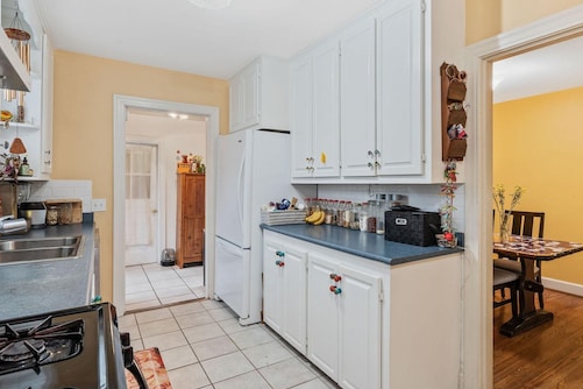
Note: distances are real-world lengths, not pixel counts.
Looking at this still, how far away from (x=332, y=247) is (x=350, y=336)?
497 mm

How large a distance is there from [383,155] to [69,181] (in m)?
2.66

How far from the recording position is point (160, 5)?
2.21m

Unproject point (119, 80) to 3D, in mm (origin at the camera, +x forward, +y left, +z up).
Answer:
(3231, 1570, 1047)

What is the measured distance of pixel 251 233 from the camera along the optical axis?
296 centimetres

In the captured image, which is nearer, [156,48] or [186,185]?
[156,48]

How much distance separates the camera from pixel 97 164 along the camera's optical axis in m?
3.18

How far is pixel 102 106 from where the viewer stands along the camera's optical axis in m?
3.18

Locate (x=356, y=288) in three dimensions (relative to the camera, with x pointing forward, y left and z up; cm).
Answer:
(185, -36, -51)

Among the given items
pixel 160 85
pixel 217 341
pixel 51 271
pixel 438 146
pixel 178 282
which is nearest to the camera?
pixel 51 271

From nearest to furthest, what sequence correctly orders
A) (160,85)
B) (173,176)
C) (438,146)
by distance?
(438,146) < (160,85) < (173,176)

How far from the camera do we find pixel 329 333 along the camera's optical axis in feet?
6.82

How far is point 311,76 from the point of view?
8.97ft

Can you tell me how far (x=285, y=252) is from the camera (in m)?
2.55

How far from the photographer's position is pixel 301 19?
2320 mm

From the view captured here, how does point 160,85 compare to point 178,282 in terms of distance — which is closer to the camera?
point 160,85

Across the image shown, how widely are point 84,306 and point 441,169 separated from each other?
170 centimetres

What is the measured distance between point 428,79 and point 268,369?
6.74 feet

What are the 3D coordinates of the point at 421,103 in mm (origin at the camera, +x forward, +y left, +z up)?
(1812, -722, 504)

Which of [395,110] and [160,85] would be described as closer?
[395,110]

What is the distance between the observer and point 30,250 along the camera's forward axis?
2.03m

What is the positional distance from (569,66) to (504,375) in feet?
9.20

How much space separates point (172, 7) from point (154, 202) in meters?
3.71
